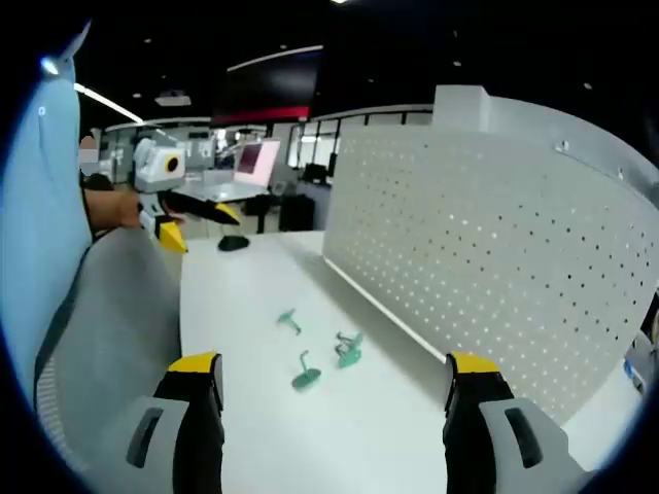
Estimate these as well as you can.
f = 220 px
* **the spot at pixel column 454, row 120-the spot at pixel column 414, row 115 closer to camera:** The spot at pixel column 454, row 120.
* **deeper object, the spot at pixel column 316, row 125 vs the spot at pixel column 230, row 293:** The spot at pixel column 316, row 125.
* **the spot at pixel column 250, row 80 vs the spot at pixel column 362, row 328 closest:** The spot at pixel column 362, row 328.
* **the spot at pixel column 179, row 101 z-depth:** 3.0 m.
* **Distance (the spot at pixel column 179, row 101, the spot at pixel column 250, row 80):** 4.7 m.
